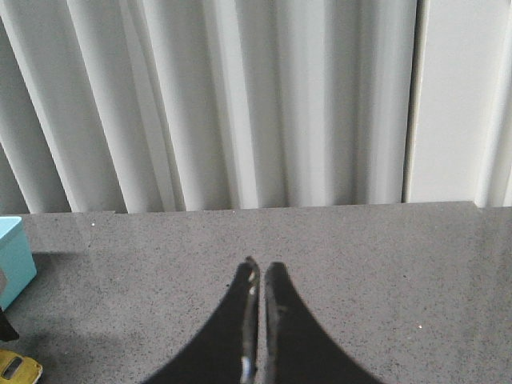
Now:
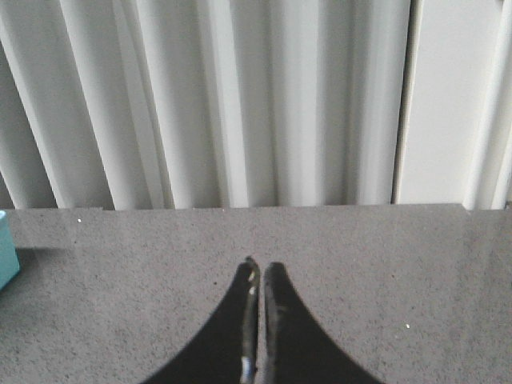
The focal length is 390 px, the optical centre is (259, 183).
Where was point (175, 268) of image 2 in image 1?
[188, 271]
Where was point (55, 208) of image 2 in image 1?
[69, 212]
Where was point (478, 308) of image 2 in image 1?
[490, 308]
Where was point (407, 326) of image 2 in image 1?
[420, 326]
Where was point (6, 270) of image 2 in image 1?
[24, 274]
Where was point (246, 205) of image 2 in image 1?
[256, 206]
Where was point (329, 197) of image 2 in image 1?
[339, 197]
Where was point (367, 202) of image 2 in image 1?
[377, 202]
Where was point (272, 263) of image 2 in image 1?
on the gripper
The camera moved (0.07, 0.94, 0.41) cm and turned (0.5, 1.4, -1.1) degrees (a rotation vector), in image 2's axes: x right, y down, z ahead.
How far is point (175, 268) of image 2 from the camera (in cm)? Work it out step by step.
In image 1: (188, 271)
Lens distortion: small
Without the rotation = (188, 271) rotated by (-0.5, -1.4, 1.1) degrees = (176, 274)
Parallax in y = 274 − 268 = 6 px, too small to triangulate
Depth by eye ≈ 60.4 cm
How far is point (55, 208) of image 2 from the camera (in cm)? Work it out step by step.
In image 1: (69, 212)
Lens distortion: small
Without the rotation = (69, 212) rotated by (-0.5, -1.4, 1.1) degrees = (56, 212)
Parallax in y = 212 − 208 = 4 px, too small to triangulate
Depth by eye ≈ 82.2 cm
